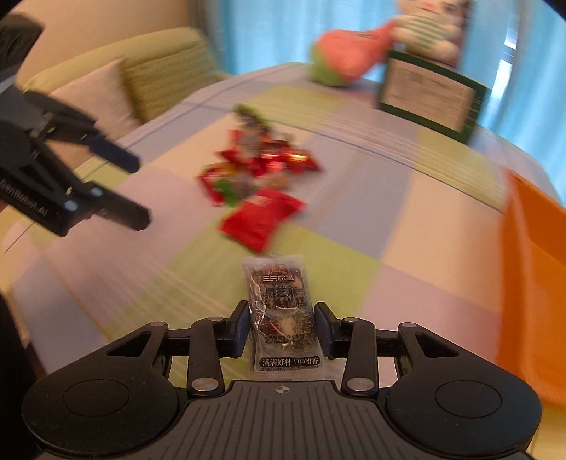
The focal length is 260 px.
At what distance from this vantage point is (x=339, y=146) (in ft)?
1.063

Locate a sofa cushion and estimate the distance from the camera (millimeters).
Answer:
(159, 78), 871 millimeters

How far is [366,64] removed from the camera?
0.431m

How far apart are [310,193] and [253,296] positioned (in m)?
0.147

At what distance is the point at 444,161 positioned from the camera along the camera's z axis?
32.7cm

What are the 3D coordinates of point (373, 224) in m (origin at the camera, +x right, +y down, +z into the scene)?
(0.085, -0.020, 0.237)

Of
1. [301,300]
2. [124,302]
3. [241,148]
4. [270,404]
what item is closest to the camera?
[270,404]

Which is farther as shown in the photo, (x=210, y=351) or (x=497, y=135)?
(x=497, y=135)

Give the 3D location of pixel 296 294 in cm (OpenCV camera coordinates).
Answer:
(0.8, 2.7, 14.3)

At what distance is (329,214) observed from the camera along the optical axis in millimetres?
242

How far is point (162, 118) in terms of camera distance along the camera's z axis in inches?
14.83

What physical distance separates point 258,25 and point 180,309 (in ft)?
4.216

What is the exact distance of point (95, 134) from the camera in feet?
0.559

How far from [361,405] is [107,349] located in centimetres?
7.3

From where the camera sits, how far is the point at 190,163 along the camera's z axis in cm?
28.7

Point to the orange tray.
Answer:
(531, 283)

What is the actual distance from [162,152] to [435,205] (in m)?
0.338

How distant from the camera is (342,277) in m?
0.198

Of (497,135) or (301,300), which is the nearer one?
(301,300)
